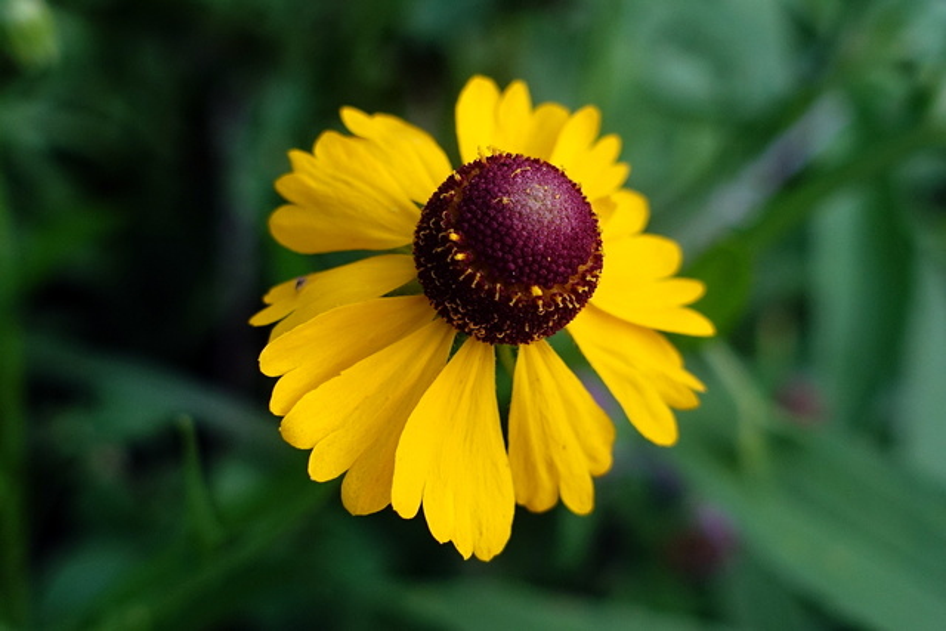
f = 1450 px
Range to the flower near (482, 303)? 9.7 cm
Range to the yellow petal near (458, 458)? 9.6 cm
Range to the flower disc florets near (507, 250)? 9.8 cm
Range to pixel (451, 504)? 9.4 cm
